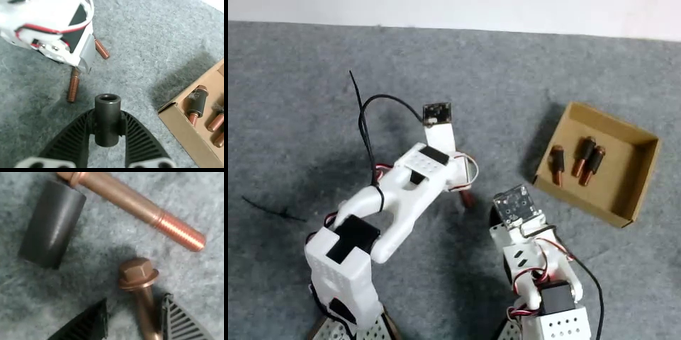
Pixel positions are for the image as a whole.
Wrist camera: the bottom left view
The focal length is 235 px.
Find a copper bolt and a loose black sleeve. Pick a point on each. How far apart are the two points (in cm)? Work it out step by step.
Copper bolt: pixel (145, 304), depth ≈ 11.3 cm
Loose black sleeve: pixel (53, 225), depth ≈ 9.6 cm
Gap across the image ≈ 5.2 cm
Depth gap = 11.3 − 9.6 = 1.7 cm
Total distance = √(gap across the image² + depth gap²) = √(5.2² + 1.7²) = 5.5 cm
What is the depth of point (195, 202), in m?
0.114
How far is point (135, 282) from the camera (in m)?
0.105
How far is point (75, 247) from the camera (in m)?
0.110
